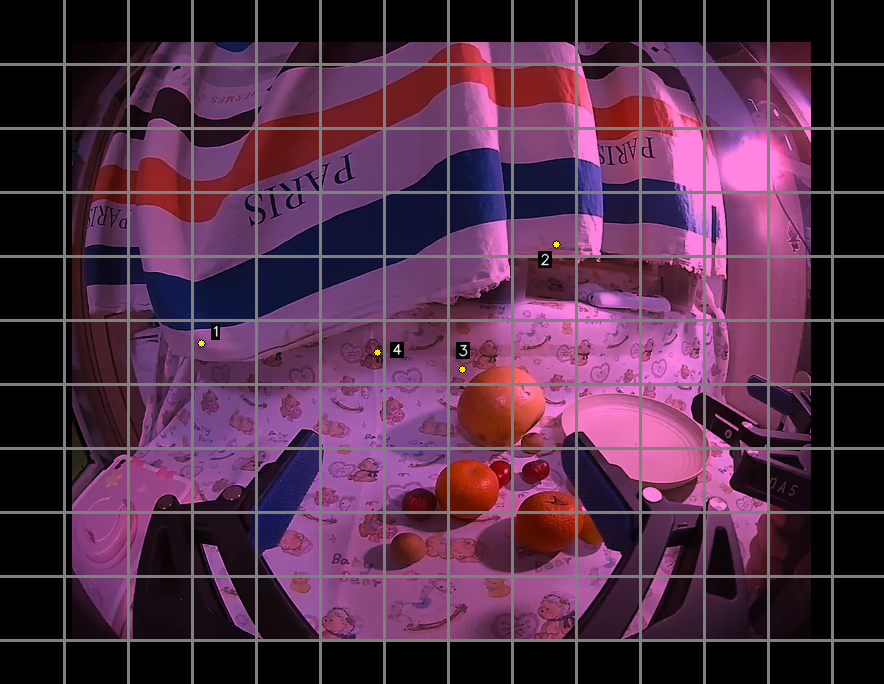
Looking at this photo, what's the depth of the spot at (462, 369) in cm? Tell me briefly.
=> In this image, the depth of the spot at (462, 369) is roughly 33.6 cm.
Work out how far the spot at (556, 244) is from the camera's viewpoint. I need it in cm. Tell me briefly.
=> In camera coordinates, the spot at (556, 244) has a depth of 26.4 cm.
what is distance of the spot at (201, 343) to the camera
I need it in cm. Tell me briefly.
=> Seen from the camera, the spot at (201, 343) lies at a depth of 21.2 cm.
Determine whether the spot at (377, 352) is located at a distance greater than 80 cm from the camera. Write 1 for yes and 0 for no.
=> 0
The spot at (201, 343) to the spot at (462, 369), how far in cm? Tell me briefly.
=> As the crow flies, the spot at (201, 343) to the spot at (462, 369) is 29.6 cm.
